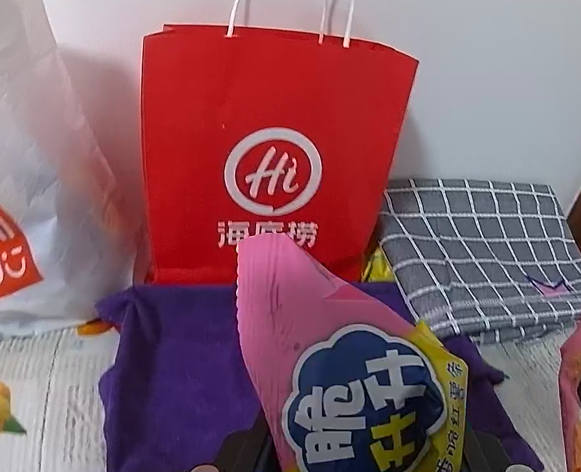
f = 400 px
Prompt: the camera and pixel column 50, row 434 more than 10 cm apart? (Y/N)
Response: Y

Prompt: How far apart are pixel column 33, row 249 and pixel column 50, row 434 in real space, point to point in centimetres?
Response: 15.6

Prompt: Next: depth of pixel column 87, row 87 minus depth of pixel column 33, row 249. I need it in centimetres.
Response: 6.4

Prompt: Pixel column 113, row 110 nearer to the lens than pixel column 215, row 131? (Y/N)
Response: N

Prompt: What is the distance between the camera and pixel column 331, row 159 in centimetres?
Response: 34.9

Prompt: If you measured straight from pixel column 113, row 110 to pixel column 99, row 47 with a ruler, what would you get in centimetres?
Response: 7.2

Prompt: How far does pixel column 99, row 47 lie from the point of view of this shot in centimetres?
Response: 33.9

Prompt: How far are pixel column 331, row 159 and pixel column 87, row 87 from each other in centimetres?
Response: 26.9

